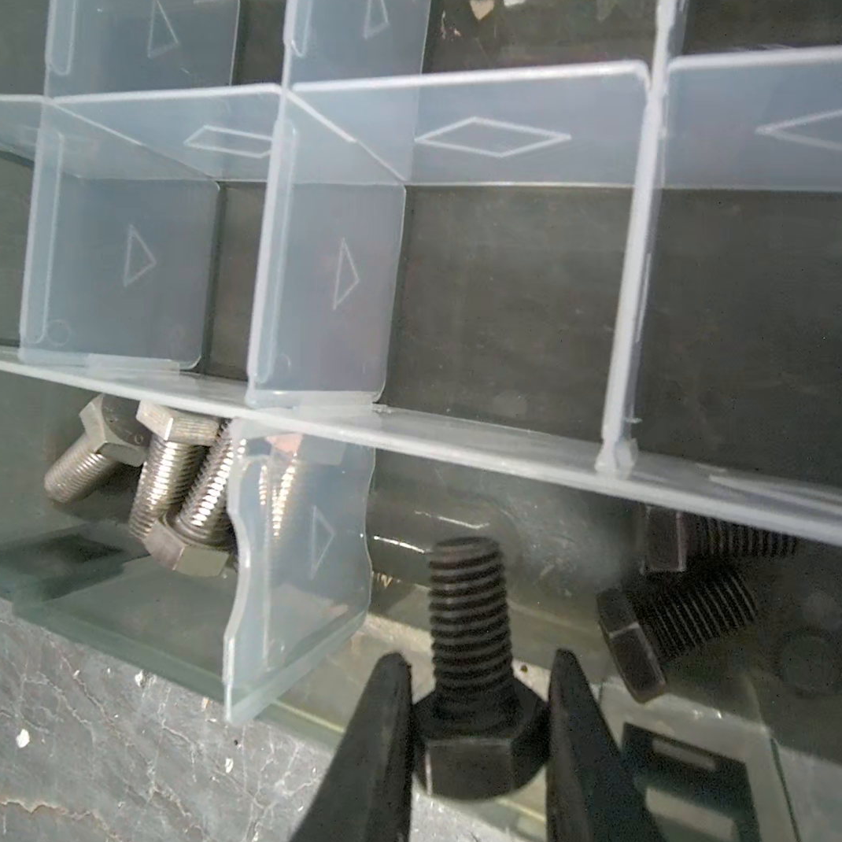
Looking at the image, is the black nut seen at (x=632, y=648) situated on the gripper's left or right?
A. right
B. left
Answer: A. right
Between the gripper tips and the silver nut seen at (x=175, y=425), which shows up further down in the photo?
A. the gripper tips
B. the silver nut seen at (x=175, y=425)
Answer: A. the gripper tips
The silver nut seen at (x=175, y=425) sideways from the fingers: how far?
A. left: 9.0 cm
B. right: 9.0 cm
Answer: A. left: 9.0 cm
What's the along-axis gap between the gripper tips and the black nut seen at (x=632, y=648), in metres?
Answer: 0.017 m
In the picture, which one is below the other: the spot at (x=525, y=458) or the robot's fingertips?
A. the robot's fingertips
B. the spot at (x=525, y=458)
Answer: A. the robot's fingertips
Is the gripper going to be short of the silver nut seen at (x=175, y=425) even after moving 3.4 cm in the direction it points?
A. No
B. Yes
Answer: B. Yes
